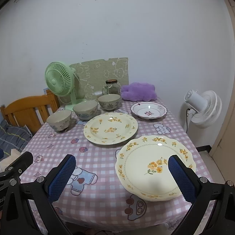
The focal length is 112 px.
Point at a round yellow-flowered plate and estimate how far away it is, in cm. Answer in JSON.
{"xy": [110, 128], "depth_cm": 44.9}
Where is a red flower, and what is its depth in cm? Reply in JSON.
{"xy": [148, 110], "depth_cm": 56.3}
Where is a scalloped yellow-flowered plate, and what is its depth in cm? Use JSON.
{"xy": [155, 167], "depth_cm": 28.0}
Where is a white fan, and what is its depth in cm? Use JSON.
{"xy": [204, 108], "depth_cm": 58.4}
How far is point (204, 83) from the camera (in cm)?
69.4
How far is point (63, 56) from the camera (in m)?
0.595
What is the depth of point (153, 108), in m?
0.571
